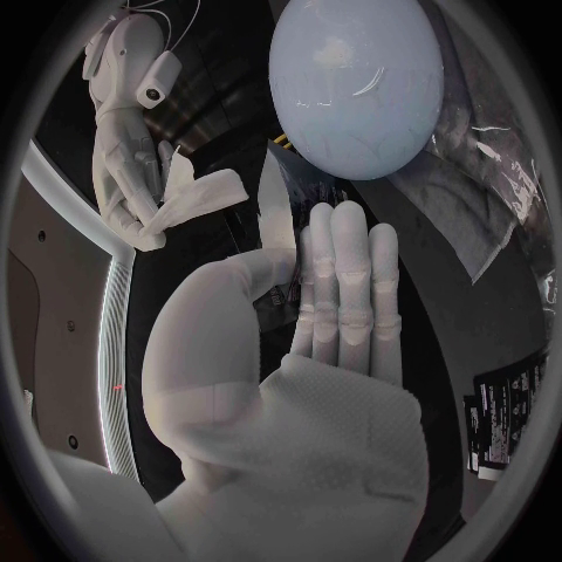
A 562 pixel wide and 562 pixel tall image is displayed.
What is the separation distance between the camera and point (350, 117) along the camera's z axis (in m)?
0.080

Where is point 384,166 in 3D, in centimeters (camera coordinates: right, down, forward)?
(8.9, -8.0, 10.7)

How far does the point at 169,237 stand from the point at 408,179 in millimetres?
1284

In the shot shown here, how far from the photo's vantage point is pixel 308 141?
11.2cm

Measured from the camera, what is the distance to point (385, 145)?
88mm

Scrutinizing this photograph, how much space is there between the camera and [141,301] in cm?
88.0

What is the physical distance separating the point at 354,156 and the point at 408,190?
0.517 ft

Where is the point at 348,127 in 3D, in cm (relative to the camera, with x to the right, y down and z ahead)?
(4.6, -8.8, 8.6)

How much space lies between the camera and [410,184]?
6.84 inches

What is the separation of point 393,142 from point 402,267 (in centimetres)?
23.4

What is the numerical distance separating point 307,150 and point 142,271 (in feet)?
4.669

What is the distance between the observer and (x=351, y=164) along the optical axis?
0.370ft

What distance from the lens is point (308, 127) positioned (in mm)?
100

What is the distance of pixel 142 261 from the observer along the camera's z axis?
1.000m

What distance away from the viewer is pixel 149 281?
0.904 meters

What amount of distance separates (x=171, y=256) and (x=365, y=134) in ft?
3.725

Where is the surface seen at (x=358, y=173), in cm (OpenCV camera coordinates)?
(6.9, -7.9, 12.1)
